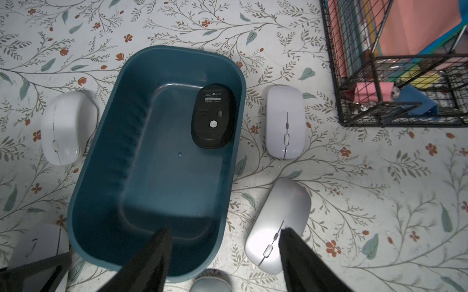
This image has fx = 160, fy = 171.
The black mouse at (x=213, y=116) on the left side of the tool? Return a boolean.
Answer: True
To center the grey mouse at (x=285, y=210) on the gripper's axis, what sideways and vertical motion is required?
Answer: Right by 7.0 centimeters and down by 7.3 centimeters.
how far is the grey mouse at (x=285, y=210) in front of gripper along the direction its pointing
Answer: 8.7 centimeters.
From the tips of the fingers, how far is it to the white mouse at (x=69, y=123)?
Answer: 27.5 centimeters.
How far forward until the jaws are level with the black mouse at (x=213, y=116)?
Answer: 15.5 centimeters.
